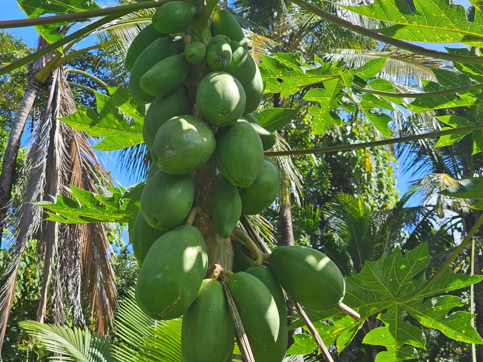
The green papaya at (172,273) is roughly 0.13 m across.
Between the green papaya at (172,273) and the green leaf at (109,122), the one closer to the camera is the green papaya.
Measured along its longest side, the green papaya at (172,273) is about 0.22 m.
